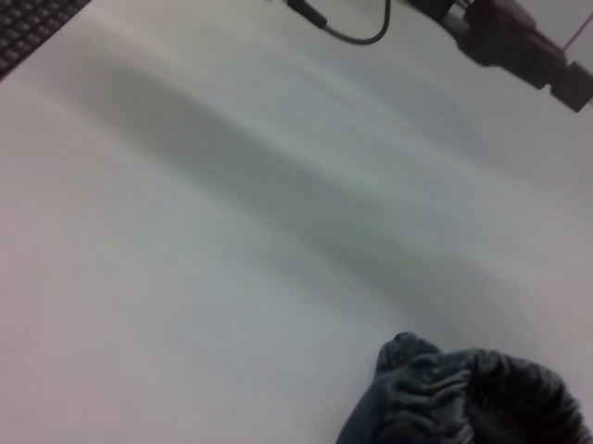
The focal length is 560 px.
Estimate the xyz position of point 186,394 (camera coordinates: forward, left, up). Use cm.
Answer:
(25.7, 5.3, -7.8)

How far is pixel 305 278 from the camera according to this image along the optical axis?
321 millimetres

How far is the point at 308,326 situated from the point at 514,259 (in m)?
0.18

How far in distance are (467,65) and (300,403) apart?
400 millimetres

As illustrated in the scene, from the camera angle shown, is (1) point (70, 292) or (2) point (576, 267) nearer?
(1) point (70, 292)

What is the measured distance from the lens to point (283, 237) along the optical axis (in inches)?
13.12

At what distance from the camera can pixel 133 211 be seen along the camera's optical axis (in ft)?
1.01

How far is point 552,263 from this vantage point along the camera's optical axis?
1.347ft

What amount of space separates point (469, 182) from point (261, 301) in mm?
214

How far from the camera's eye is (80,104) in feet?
1.11

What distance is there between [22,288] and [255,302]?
11.1cm

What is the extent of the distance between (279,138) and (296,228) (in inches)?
3.02

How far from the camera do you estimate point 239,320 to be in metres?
0.29

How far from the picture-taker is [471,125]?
485 mm

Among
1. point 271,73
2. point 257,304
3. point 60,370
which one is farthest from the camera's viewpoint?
point 271,73

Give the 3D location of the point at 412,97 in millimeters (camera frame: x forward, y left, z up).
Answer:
(479, -94, 107)

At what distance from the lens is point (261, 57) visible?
17.07 inches

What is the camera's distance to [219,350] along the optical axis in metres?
0.28

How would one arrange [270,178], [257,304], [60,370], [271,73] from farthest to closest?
[271,73], [270,178], [257,304], [60,370]

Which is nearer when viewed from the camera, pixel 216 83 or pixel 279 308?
pixel 279 308

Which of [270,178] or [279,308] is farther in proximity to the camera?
[270,178]

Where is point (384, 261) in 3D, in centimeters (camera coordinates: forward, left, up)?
(35.2, -5.2, -2.4)

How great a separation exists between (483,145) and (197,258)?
0.28 metres
